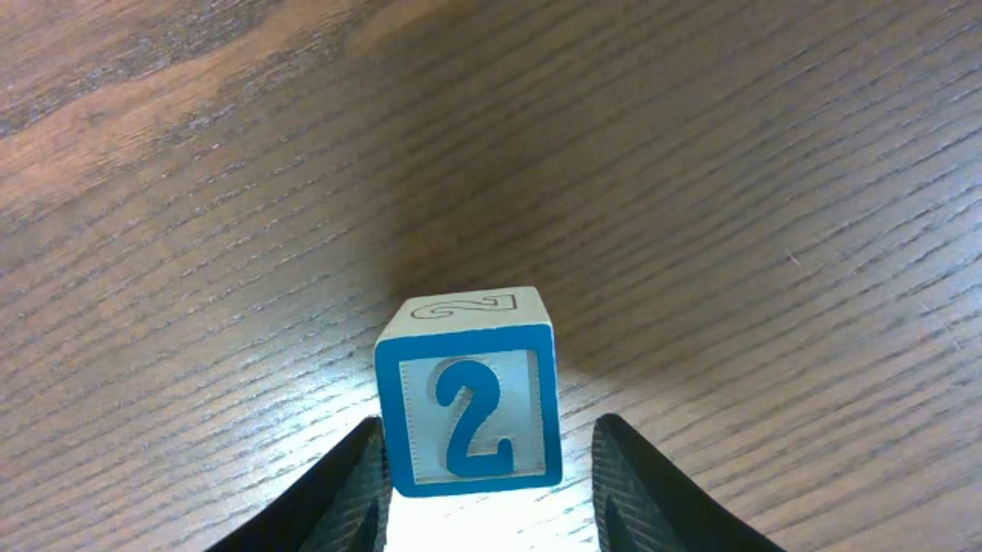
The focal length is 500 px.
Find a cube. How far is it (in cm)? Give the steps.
Location: (465, 345)
Edge pixels: (381, 401), (555, 384)
Apparent size = √((555 - 381)² + (401 - 384)²) = 175 px
Physical size ≈ 2.9 cm
Distance = focal length × physical size / apparent size = 500 × 2.9 / 175 = 8.3 cm
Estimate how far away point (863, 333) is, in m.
0.110
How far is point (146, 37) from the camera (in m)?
0.101
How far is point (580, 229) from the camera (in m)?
0.107
